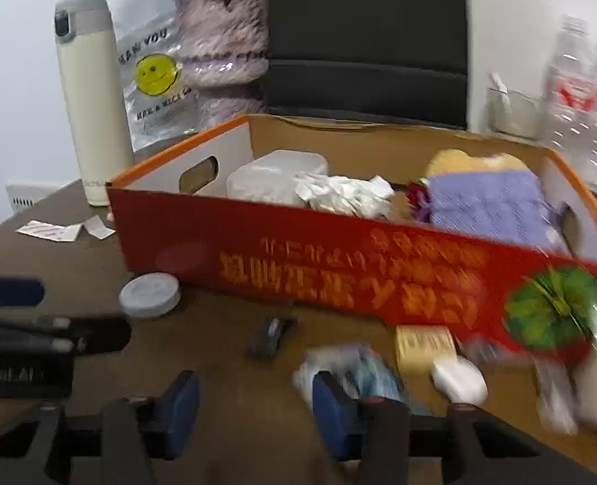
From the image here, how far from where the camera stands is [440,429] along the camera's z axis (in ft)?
0.281

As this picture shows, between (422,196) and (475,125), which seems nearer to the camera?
(422,196)

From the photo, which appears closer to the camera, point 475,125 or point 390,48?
point 390,48

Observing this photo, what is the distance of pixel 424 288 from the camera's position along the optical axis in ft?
0.705

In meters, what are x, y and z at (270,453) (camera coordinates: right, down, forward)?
(-0.011, 0.093, 0.166)

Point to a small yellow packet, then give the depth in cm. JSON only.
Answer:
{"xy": [424, 345], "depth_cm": 20.9}

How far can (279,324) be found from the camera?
0.233 metres

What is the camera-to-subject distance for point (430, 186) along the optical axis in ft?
1.001

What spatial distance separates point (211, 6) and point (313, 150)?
253 mm

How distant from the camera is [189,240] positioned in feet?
0.843

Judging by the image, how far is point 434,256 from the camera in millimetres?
204

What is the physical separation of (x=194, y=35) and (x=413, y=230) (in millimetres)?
452

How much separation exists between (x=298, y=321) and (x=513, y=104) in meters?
0.451

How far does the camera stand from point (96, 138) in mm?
386

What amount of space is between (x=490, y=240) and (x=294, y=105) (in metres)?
0.386

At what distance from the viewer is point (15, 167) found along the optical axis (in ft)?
3.333

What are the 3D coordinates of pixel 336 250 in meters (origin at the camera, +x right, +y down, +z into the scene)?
(0.021, 0.004, 0.223)

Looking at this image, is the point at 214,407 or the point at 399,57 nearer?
the point at 214,407
